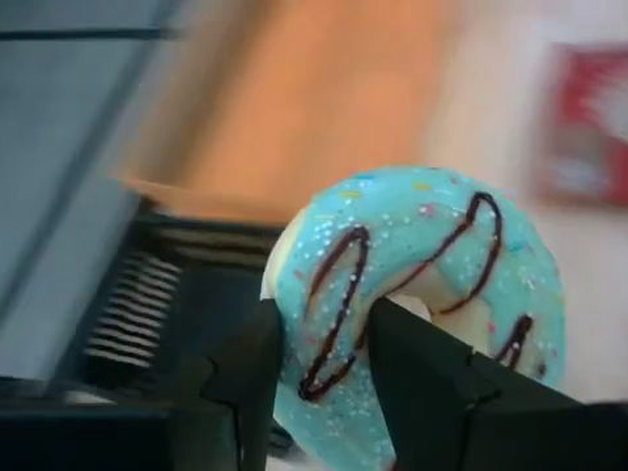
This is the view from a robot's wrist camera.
Query: How far is pixel (x=268, y=348) from me, looking through this camera? Answer in metres. Roughly is fine.
Result: 0.08
Query: between pixel (x=503, y=67) and pixel (x=90, y=232) which is further from camera
Result: pixel (x=90, y=232)
Query: In this image, is pixel (x=404, y=219) over 0.05 metres away from the camera? Answer yes or no.
Result: Yes.
Query: Work out how far pixel (x=404, y=219) is from pixel (x=503, y=67). Answer in metres. Roughly is fine.
Result: 0.25
